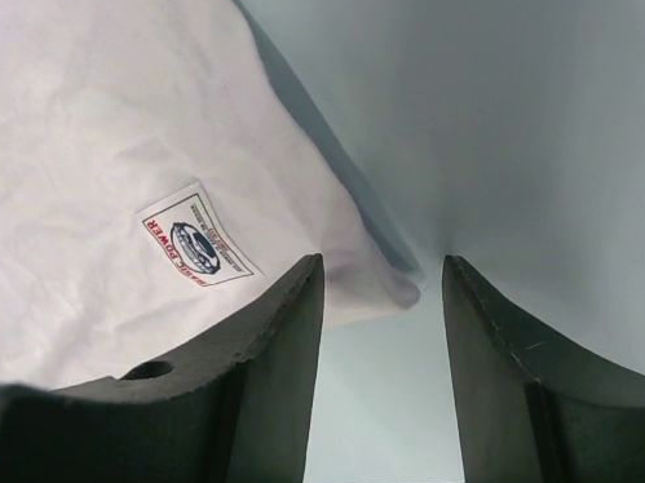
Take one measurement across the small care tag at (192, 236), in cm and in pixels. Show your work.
Real size ≈ 3.7 cm
Edges: (167, 198), (223, 282)
Size in pixels = √((223 - 167)² + (282 - 198)²) = 101 px
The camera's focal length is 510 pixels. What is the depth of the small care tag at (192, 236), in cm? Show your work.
Depth = focal length · real size / size in pixels = 510 · 3.7 / 101 = 18.7 cm
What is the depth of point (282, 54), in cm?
13.4
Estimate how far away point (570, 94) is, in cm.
11.5
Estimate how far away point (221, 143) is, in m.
0.157
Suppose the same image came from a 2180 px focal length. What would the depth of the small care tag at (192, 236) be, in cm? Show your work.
Depth = focal length · real size / size in pixels = 2180 · 3.7 / 101 = 79.9 cm
